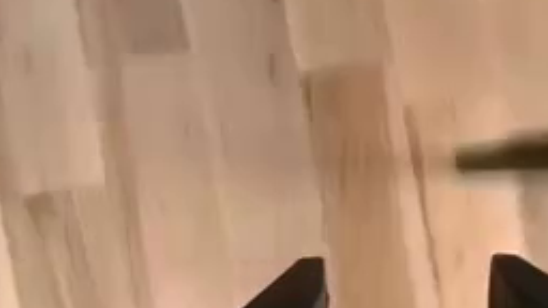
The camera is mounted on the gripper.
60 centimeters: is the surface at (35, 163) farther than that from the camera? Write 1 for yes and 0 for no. 0
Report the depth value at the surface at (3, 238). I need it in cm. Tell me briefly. About 29.9 centimeters from the camera.
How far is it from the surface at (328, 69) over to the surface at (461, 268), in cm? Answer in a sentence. It's about 11.0 centimeters.
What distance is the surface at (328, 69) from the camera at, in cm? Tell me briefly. 31.1 centimeters.
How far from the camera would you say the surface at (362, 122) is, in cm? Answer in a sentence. That's 31.2 centimeters.
